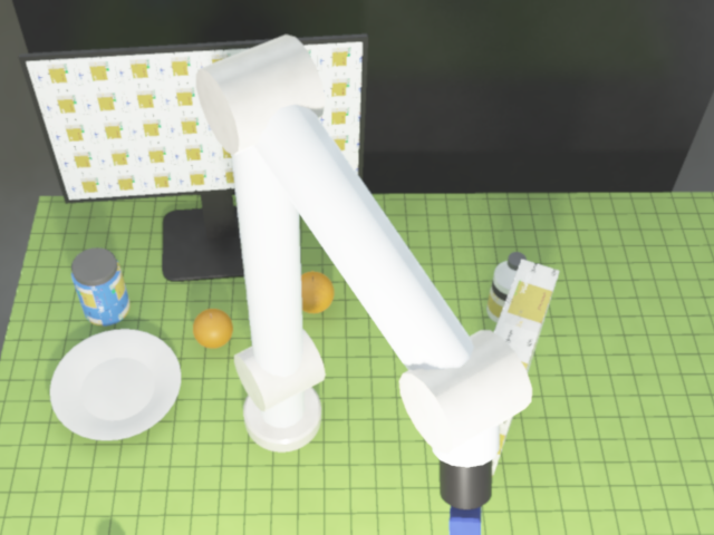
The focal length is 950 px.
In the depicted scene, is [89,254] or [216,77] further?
[89,254]

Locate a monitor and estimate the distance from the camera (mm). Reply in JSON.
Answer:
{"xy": [166, 137], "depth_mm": 1525}

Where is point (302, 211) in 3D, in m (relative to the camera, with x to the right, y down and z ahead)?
(-0.056, -0.058, 0.975)

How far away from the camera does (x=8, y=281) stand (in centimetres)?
253.0

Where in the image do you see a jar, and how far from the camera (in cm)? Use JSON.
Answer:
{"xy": [100, 287], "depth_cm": 154.6}

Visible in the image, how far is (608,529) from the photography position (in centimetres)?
142.5

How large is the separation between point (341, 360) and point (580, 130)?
76.9 cm

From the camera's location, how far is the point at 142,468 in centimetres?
146.6

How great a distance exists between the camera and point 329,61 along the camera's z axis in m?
1.442

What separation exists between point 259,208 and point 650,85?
3.666ft

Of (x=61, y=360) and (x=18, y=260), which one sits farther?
(x=18, y=260)

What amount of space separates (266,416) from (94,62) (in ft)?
1.948

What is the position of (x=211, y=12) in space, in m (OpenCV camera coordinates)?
(-0.267, -0.467, 1.726)

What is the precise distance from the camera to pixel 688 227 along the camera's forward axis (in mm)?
1805

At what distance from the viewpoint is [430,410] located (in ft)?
3.170

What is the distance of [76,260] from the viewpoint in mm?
1558

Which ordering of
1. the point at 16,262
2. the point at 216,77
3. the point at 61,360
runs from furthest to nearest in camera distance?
the point at 16,262 > the point at 61,360 > the point at 216,77

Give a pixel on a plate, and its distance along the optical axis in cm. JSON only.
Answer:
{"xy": [115, 385], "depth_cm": 155.3}

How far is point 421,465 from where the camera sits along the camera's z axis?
4.864ft

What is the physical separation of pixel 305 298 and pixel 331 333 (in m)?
0.080
